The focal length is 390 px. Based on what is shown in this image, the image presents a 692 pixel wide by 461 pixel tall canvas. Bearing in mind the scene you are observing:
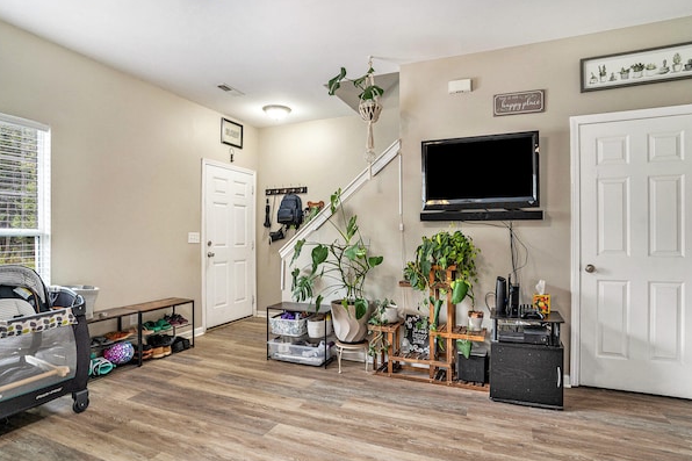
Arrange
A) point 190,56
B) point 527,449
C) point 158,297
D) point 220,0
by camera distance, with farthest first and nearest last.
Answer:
point 158,297 → point 190,56 → point 220,0 → point 527,449

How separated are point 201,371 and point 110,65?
291cm

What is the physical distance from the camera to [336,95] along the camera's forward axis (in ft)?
14.6

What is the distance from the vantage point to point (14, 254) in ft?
10.0

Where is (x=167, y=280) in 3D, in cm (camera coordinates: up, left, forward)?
(-55, 194, 430)

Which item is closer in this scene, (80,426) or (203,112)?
(80,426)

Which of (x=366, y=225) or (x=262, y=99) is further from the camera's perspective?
(x=262, y=99)

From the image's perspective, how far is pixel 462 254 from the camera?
3.05 m

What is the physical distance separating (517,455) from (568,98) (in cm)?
259

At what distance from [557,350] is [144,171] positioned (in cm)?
404

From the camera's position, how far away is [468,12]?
9.00 ft

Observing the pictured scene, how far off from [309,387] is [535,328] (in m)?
1.74

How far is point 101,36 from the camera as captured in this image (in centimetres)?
316

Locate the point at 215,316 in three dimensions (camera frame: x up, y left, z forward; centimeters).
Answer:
(-108, 163, 490)

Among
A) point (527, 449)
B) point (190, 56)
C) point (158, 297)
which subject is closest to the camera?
point (527, 449)

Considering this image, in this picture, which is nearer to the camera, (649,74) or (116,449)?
(116,449)

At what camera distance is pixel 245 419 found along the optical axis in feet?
8.19

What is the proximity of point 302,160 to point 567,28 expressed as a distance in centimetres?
342

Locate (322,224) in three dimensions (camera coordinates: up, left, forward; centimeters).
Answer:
(5, 23, 380)

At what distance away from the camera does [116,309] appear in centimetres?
366

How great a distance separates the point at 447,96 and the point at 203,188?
3.01 meters

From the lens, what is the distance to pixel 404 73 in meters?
3.57

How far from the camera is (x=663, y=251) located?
2777mm
